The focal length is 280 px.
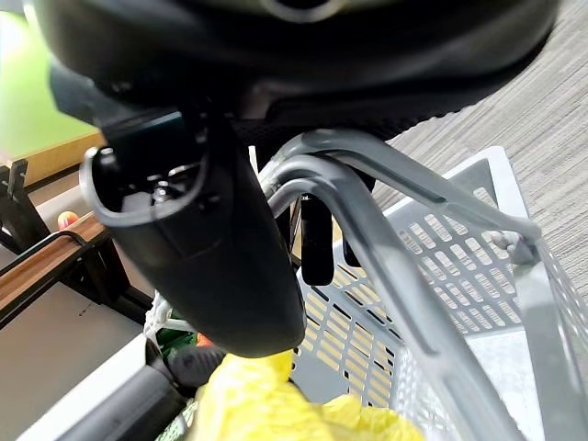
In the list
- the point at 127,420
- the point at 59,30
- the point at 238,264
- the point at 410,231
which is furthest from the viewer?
the point at 410,231

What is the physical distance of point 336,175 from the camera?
2.83 inches

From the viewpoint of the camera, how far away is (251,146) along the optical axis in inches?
2.95

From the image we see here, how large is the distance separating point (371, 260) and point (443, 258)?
0.951ft

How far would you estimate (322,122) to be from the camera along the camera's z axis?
0.06 metres

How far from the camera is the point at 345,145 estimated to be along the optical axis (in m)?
0.07

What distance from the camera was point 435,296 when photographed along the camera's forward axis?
6.9 centimetres

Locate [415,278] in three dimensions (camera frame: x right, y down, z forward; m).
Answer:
(0.031, 0.013, 0.071)

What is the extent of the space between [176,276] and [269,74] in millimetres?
45

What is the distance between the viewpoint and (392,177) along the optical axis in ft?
0.28

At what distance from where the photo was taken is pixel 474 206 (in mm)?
127

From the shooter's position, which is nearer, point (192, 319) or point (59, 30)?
point (59, 30)

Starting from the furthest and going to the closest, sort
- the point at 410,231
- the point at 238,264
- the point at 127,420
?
the point at 410,231
the point at 127,420
the point at 238,264

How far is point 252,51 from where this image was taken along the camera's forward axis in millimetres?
44

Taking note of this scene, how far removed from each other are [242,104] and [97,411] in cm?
17.5

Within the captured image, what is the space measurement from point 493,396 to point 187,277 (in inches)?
3.06

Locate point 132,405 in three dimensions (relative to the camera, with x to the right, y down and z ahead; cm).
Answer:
(-8.4, 9.3, 14.5)

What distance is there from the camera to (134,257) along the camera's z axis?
5.9 centimetres

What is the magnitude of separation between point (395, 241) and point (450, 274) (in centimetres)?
29.0

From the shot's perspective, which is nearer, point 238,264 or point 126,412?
point 238,264

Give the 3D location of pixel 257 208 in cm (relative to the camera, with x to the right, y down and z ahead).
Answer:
(-0.8, -0.5, 6.3)

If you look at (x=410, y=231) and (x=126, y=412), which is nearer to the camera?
(x=126, y=412)

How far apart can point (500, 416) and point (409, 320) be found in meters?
0.03
